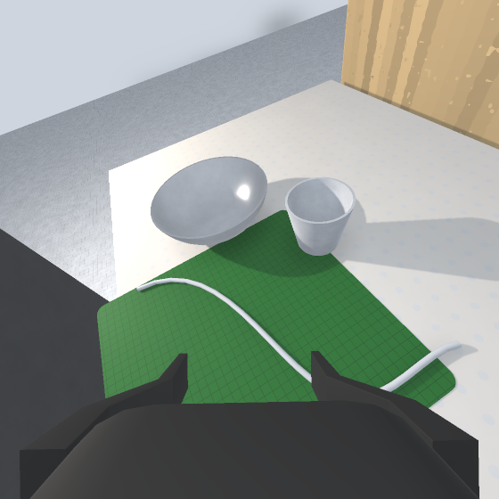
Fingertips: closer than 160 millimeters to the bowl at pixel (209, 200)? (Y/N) N
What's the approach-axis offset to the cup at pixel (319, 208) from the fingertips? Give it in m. 0.227 meters
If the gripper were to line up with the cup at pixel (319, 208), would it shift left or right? Right
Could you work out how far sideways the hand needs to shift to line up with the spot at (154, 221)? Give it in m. 0.140 meters to the left
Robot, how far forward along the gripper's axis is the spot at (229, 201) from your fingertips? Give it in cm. 32.2 centimeters
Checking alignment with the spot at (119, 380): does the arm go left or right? Left
